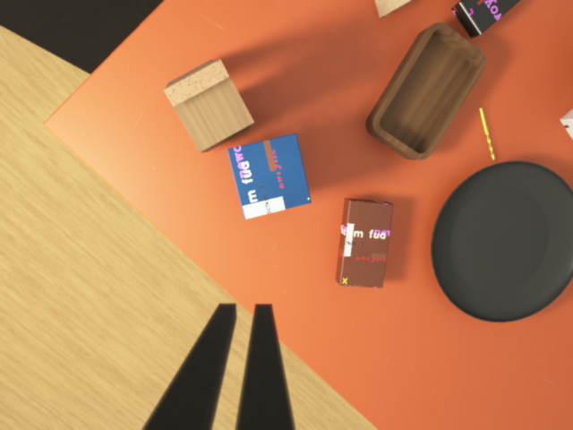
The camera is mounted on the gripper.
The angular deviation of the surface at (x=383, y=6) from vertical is 25 deg.
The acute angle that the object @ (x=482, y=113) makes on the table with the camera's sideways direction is 71 deg.
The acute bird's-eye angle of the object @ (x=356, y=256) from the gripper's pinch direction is 85 deg.
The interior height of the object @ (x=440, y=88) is 0.018 m.
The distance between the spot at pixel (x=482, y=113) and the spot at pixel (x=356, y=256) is 0.212 m.
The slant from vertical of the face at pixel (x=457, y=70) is 90 deg.
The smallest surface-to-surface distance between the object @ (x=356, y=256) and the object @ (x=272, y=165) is 0.051 m.
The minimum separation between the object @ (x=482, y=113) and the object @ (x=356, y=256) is 0.130 m.
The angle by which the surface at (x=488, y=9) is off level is 0 deg.
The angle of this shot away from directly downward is 11 deg.
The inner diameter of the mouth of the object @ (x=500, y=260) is 0.184 m.
